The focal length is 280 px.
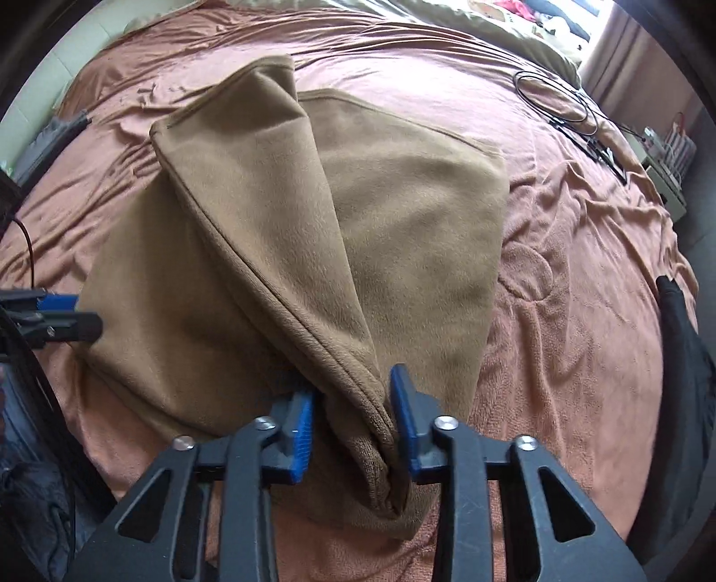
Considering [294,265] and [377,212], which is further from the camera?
[377,212]

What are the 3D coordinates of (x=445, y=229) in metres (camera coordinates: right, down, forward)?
(0.067, -0.053, 0.197)

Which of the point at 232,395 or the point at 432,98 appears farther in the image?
the point at 432,98

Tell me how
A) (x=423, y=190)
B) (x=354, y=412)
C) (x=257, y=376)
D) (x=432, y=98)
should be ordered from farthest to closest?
(x=432, y=98), (x=423, y=190), (x=257, y=376), (x=354, y=412)

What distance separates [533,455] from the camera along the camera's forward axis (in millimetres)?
64

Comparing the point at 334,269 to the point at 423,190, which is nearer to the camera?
the point at 334,269

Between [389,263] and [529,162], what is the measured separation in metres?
0.31

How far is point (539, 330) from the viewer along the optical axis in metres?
0.20

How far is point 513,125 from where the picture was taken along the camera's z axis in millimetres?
343

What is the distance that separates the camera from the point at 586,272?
0.753 feet

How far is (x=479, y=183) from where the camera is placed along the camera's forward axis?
22.0 cm

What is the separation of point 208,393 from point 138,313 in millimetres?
81

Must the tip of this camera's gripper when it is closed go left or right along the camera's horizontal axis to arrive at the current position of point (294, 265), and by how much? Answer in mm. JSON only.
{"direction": "left", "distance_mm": 31}

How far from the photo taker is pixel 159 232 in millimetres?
181

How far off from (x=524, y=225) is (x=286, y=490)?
297 millimetres

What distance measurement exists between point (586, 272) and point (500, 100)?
35.3 cm

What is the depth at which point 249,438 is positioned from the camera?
0.08 metres

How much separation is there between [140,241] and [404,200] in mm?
215

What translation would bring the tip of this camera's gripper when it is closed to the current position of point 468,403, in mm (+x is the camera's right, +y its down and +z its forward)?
(66, 23, 21)

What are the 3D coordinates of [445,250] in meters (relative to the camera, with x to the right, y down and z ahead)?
(0.063, -0.036, 0.189)

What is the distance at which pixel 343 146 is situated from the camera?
229 mm

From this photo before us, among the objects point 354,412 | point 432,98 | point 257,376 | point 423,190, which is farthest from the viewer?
point 432,98

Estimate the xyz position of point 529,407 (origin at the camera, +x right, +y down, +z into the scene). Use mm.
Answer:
(128, 78, 169)

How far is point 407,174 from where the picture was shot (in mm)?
213

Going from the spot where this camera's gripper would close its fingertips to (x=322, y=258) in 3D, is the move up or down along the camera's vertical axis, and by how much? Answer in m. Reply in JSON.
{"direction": "up", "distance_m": 0.058}

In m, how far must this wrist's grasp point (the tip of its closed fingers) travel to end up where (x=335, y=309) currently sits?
0.04

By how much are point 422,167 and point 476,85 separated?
0.36 metres
